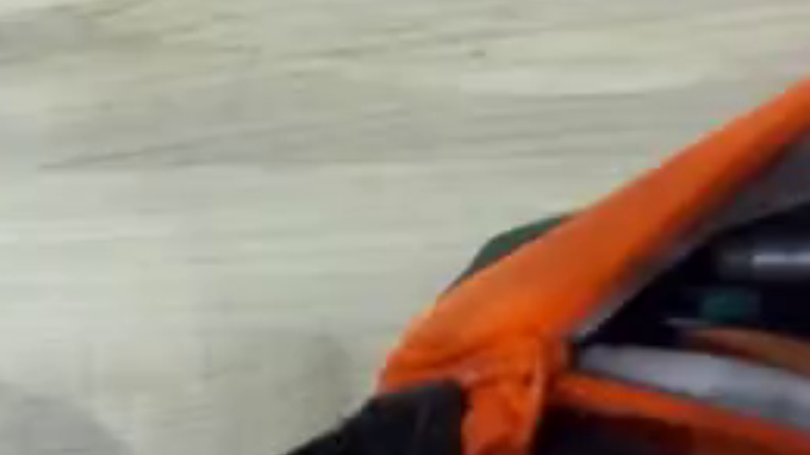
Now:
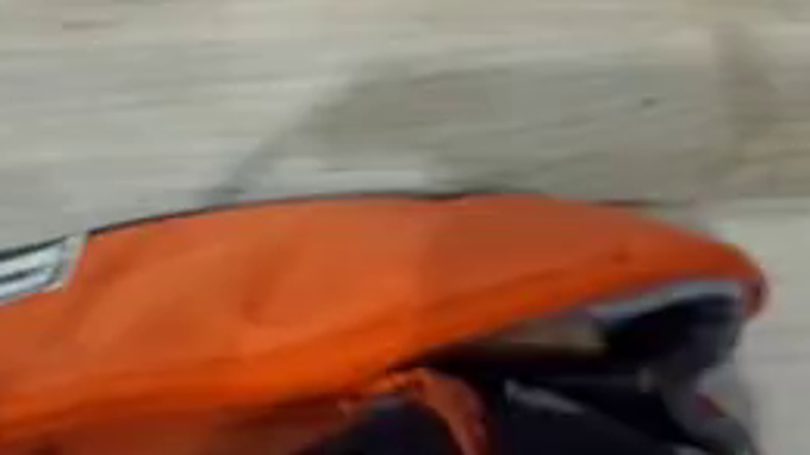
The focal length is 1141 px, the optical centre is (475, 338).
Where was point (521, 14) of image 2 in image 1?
out of view
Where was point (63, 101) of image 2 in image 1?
[753, 11]
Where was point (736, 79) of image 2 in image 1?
out of view
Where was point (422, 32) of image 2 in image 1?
out of view
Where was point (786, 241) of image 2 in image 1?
out of view
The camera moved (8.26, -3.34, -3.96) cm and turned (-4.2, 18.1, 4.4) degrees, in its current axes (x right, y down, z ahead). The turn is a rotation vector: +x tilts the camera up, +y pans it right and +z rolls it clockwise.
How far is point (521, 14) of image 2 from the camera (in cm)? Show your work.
Same point in image 1: out of view, so can't triangulate
Depth by eye ≈ 30.2 cm
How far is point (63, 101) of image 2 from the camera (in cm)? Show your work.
Same point in image 1: (753, 11)
Lens distortion: small
With the camera's turn undone = (753, 11) rotated by (4.2, -18.1, -4.4) degrees = (360, -80)
Parallax in x = 360 - 63 = 297 px
Pixels from centre = 360 - 475 = -115 px
Depth = (focal length × move right - pixels from centre × move ahead) / parallax = (1141 × 8.26 - (-115) × (-3.96)) / 297 = (9424.66 - 455.4) / 297 = 8969.26 / 297 = 30.2 cm
